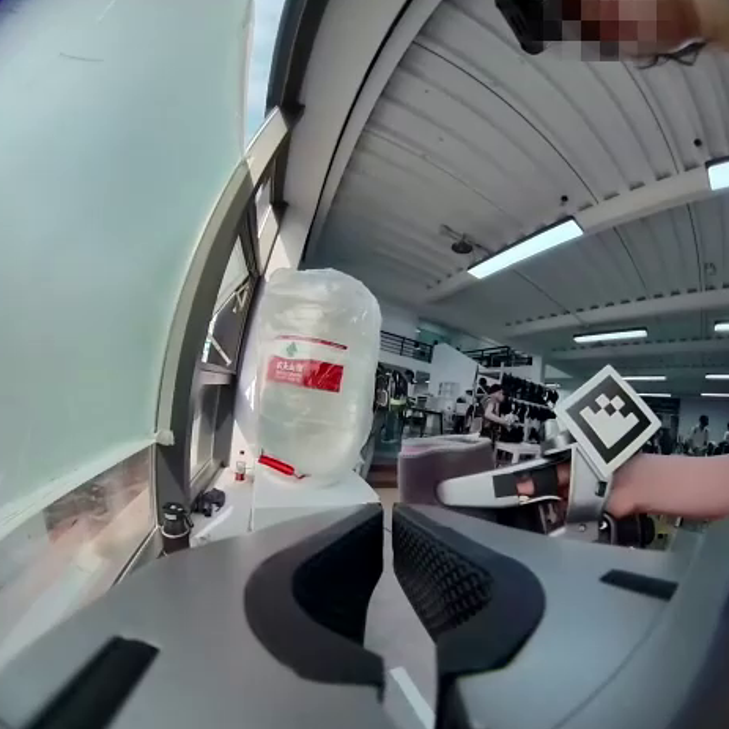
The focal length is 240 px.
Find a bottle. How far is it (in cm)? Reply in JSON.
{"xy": [306, 373], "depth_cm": 45.3}
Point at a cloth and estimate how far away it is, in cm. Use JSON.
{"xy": [432, 465], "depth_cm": 21.3}
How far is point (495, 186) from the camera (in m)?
1.499
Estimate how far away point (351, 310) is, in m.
0.484
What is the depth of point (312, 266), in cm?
312.6
